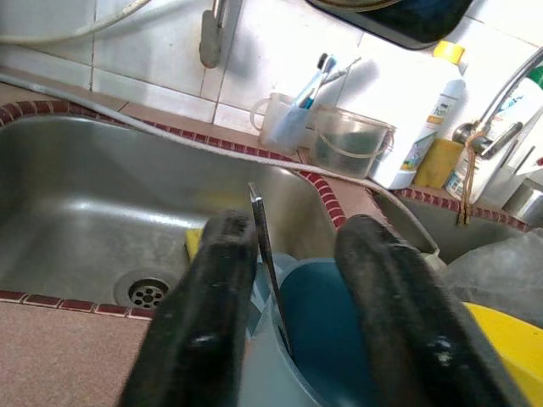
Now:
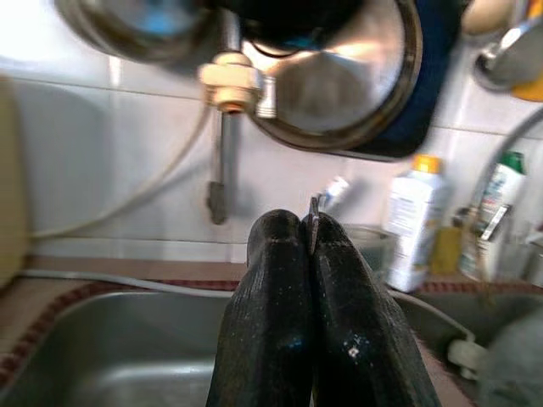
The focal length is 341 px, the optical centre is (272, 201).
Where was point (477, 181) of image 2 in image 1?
[496, 93]
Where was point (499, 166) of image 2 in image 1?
[525, 81]
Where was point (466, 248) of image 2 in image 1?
[459, 167]
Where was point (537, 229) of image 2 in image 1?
[537, 161]
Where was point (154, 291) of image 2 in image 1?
[127, 127]
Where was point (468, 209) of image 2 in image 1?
[474, 125]
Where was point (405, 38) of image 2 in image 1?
out of view
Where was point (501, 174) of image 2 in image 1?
[523, 90]
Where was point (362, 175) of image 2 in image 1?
[375, 58]
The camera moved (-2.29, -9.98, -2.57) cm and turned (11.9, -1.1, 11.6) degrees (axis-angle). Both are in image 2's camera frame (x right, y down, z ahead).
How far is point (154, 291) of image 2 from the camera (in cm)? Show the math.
In image 1: (127, 127)
Lens distortion: small
With the camera's turn undone = (127, 127) rotated by (-11.9, 1.1, -11.6) degrees = (132, 228)
Parallax in y = 228 - 291 = -63 px
Pixels from centre = 228 - 201 = 27 px
Depth = (focal length × move down - pixels from centre × move ahead) / parallax = (341 × (-9.98) - 27 × (-2.57)) / (-63) = (-3403.18 - (-69.39)) / (-63) = -3333.79 / (-63) = 52.9 cm
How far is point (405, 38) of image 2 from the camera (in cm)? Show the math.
In image 1: out of view, so can't triangulate
Depth ≈ 46.2 cm
